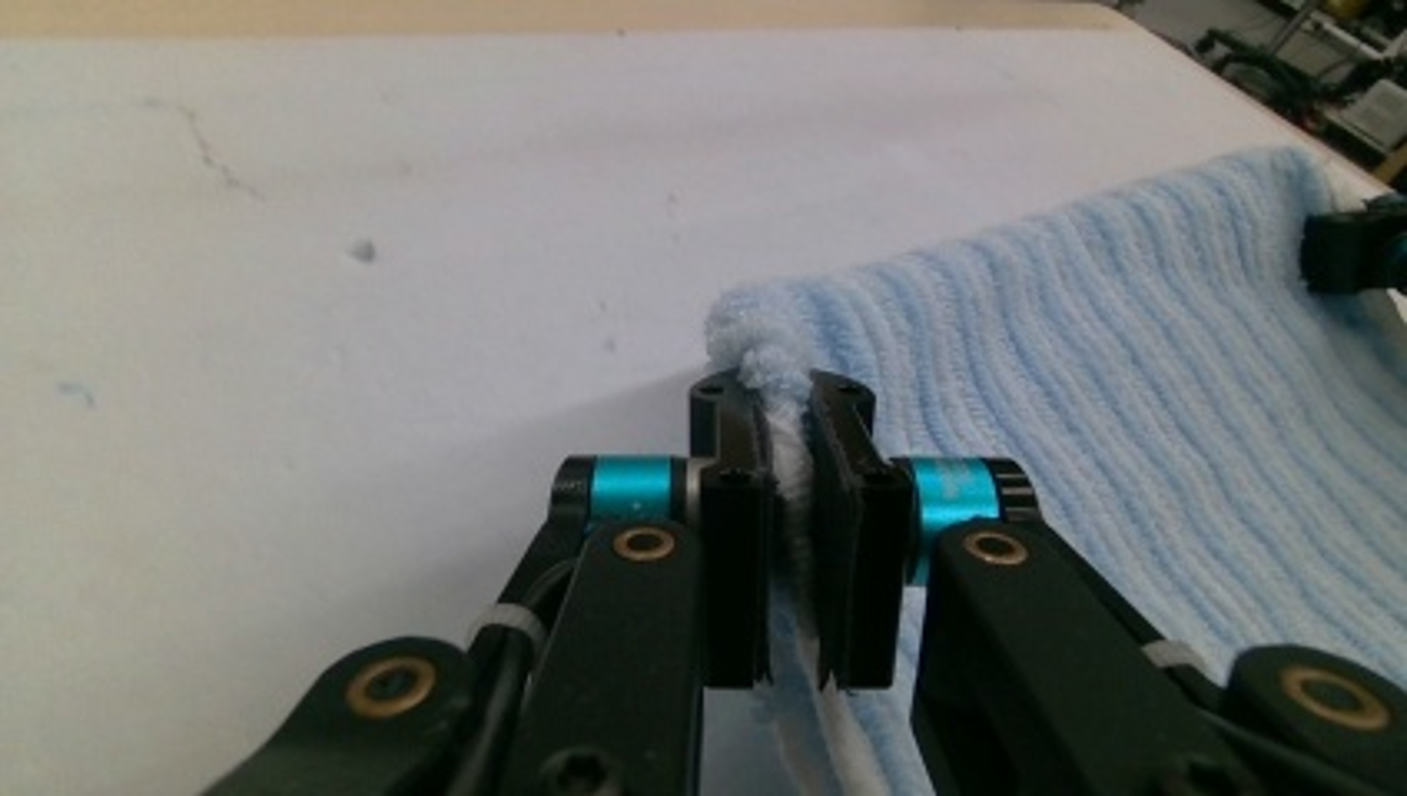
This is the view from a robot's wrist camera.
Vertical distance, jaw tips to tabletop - 0.03 metres
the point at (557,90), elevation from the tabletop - 0.00 metres
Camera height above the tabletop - 0.12 metres
